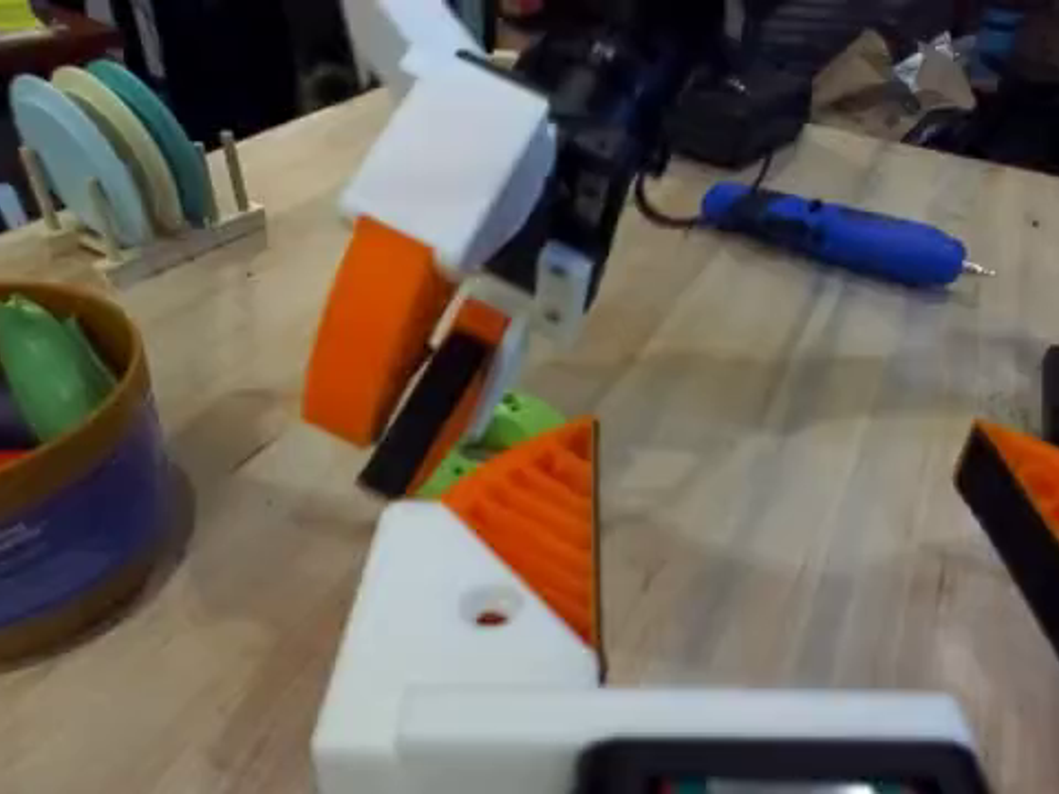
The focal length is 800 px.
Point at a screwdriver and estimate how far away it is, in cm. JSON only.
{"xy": [872, 243], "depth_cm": 61.1}
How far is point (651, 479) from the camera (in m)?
0.423
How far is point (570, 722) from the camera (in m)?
0.083
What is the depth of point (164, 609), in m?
0.334
